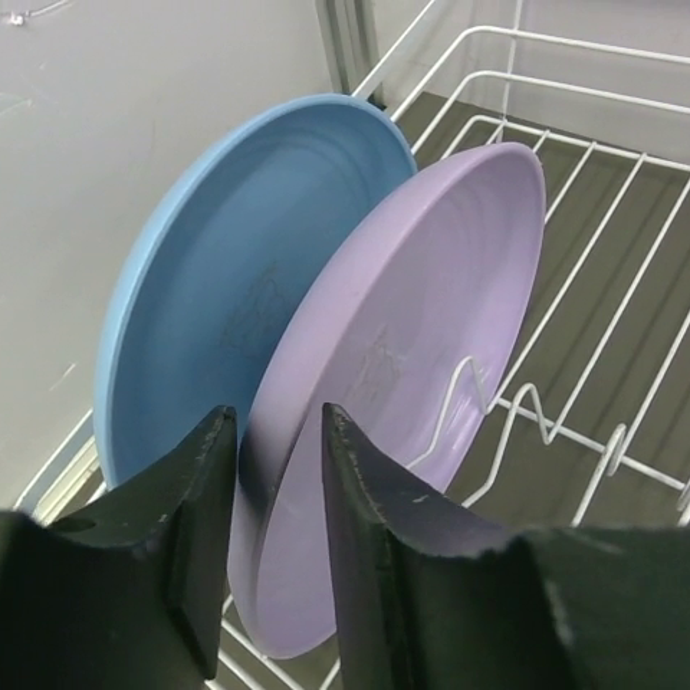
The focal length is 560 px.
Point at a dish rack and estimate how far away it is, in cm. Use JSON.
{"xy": [605, 413], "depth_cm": 29.2}
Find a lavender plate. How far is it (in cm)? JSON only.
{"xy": [424, 291], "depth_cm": 21.7}
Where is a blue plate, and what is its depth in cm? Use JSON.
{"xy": [226, 259], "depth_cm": 21.5}
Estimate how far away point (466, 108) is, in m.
0.424
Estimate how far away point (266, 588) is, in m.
0.181
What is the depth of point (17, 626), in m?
0.035
